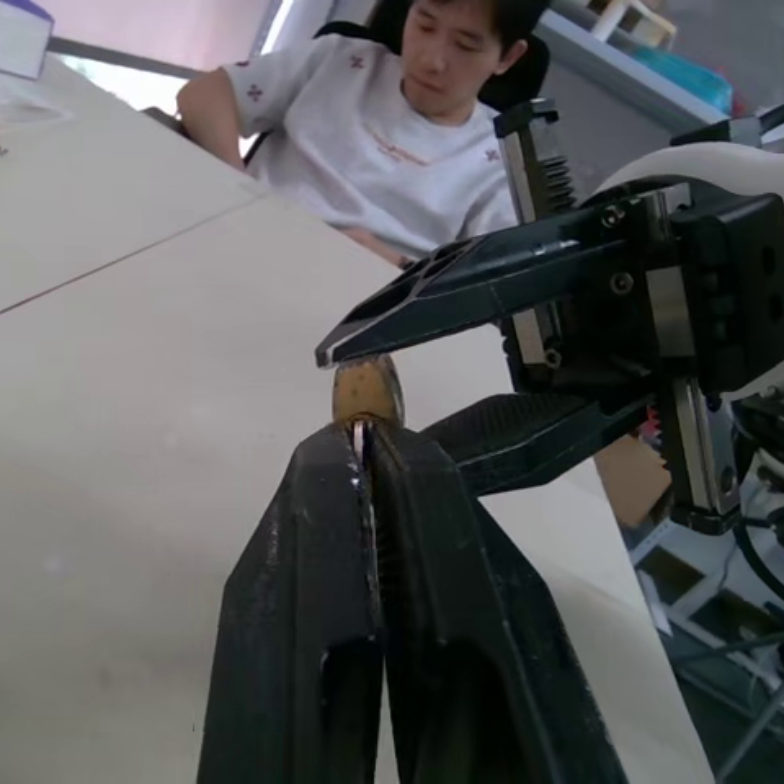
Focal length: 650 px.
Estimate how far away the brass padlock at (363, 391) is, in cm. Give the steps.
True size ≈ 1.1 cm
Endpoints: (334, 391), (400, 391)
Size in pixels = 400 − 334 = 66 px
Depth = focal length × true size ÷ size in pixels = 650 × 1.1 ÷ 66 = 10.8 cm
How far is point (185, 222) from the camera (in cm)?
48.1
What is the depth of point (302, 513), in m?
0.070
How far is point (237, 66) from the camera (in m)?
0.958
